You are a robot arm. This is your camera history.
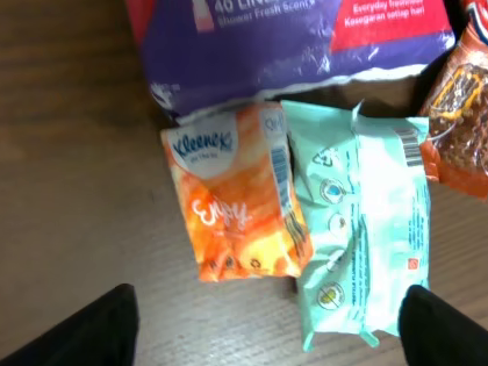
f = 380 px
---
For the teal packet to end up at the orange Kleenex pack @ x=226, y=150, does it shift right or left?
left

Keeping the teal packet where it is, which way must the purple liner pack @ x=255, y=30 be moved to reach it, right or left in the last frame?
right

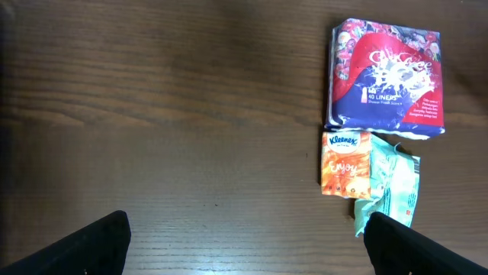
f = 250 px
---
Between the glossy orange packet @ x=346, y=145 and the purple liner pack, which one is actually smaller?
the glossy orange packet

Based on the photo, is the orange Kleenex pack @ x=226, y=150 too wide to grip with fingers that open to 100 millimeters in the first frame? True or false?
false

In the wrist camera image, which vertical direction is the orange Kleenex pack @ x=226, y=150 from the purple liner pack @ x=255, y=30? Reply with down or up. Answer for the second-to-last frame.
down

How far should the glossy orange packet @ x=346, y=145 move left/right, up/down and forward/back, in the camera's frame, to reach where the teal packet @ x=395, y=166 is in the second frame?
59 millimeters right, 25 millimeters down, 5 millimeters forward

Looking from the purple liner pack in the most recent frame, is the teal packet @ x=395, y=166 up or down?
down

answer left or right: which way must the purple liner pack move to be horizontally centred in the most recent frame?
left

